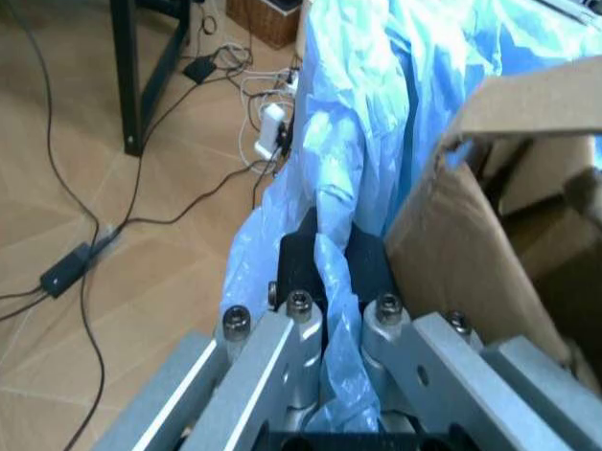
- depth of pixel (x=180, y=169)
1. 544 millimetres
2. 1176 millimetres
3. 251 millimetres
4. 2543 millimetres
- 2
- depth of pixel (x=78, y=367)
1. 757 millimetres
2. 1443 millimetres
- 1
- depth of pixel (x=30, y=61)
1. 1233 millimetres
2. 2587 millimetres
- 1
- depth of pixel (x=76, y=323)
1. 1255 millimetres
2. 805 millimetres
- 2
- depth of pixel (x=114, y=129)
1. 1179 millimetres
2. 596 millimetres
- 1
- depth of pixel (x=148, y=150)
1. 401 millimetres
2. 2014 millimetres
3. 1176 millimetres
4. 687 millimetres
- 3
